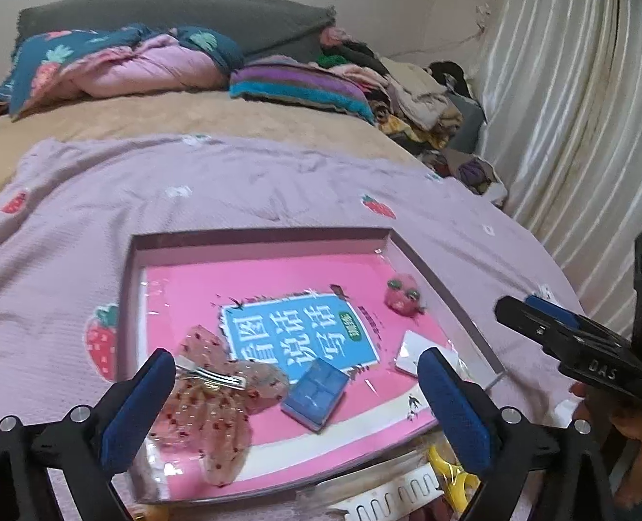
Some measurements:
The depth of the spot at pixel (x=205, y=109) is 0.770 meters.
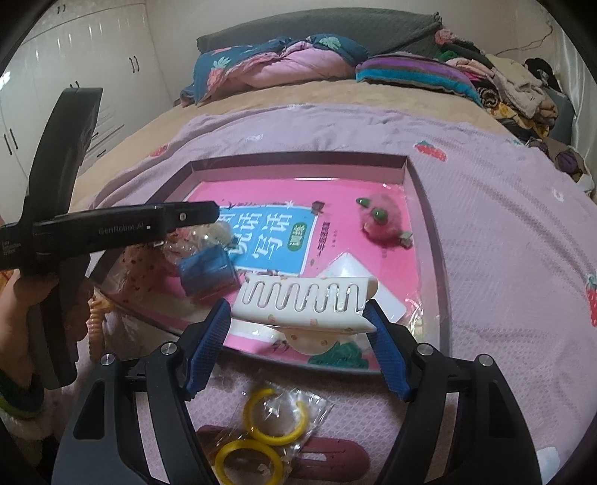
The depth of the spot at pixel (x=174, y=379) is 0.061 meters.
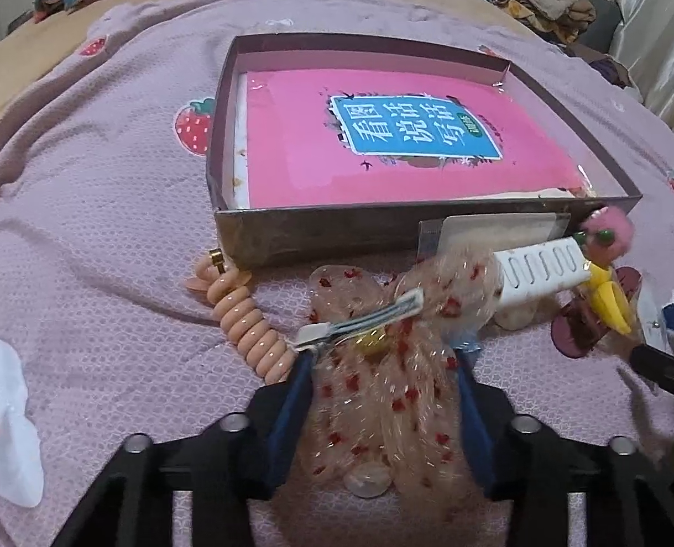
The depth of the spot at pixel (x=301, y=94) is 0.250 meters.
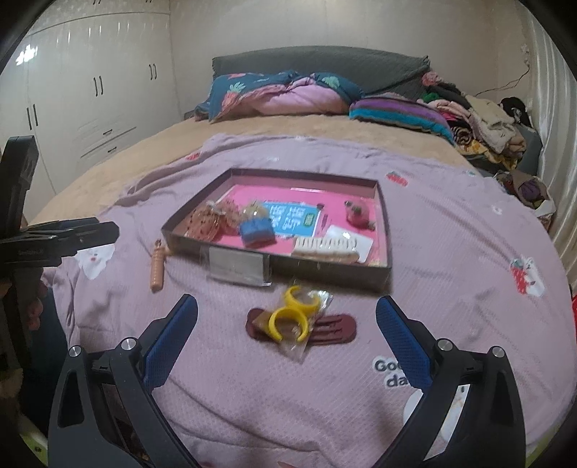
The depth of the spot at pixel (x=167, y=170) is 0.512 meters.
